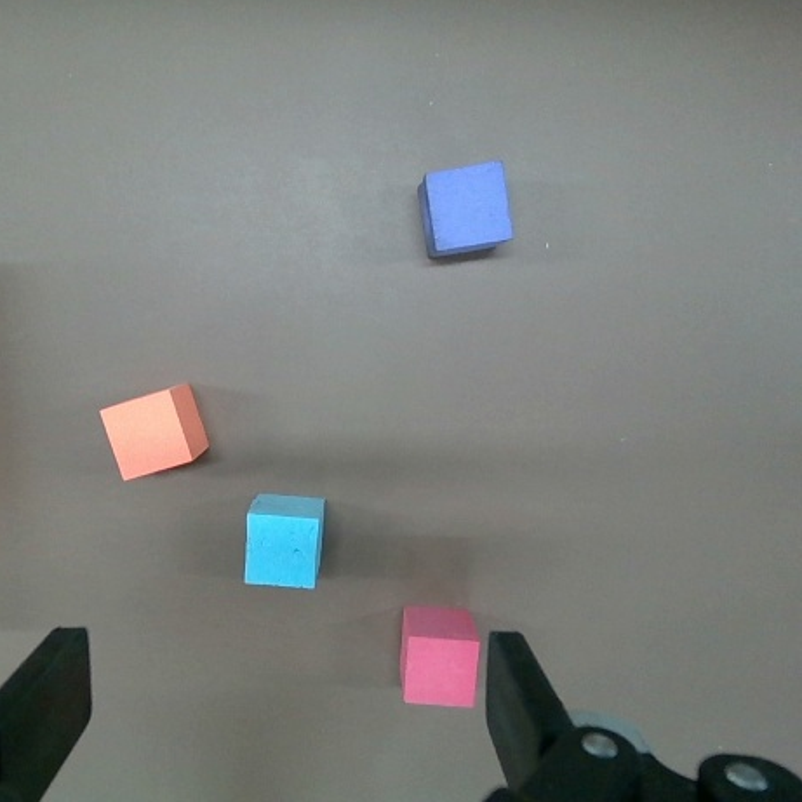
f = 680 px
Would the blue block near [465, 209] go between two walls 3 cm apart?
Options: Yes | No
No

